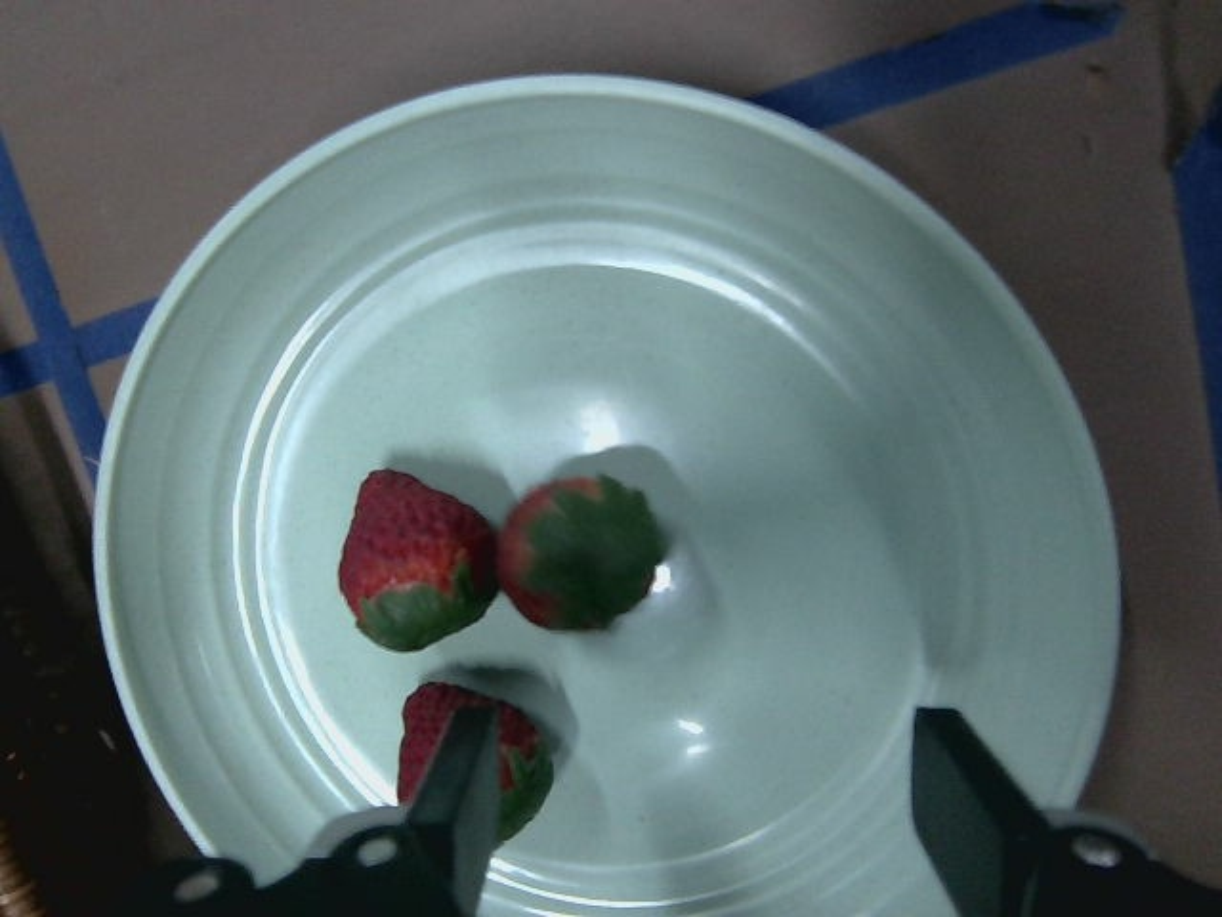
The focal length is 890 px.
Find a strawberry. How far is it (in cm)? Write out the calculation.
Pixel: (417, 562)
Endpoints: (396, 648), (441, 492)
Size in the image = sqrt((441 - 396)^2 + (648 - 492)^2) = 162 px
Real size ≈ 3.4 cm
Depth = focal length * real size / size in the image = 890 * 3.4 / 162 = 18.7 cm
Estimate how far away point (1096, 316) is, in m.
0.172
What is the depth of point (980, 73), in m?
0.165
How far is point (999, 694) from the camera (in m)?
0.186
